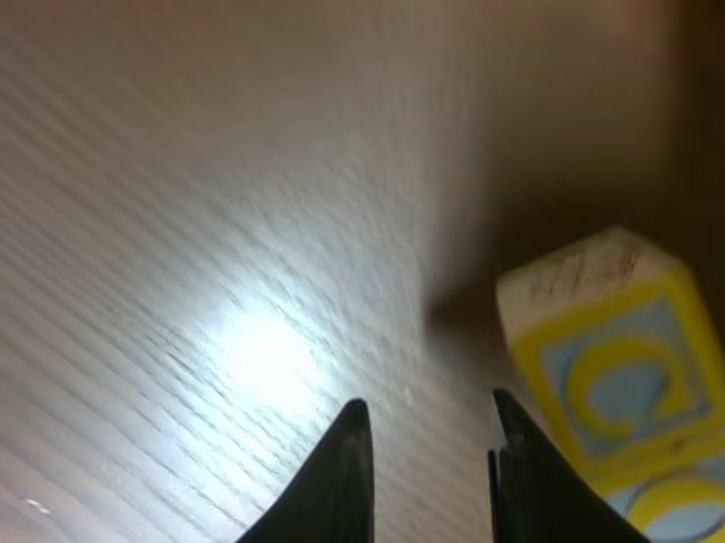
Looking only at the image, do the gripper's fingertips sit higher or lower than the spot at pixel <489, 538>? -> Higher.
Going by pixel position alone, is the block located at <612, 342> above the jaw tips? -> Yes.
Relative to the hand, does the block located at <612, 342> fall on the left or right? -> Right.
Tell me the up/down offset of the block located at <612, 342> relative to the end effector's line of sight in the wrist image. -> 22mm up.
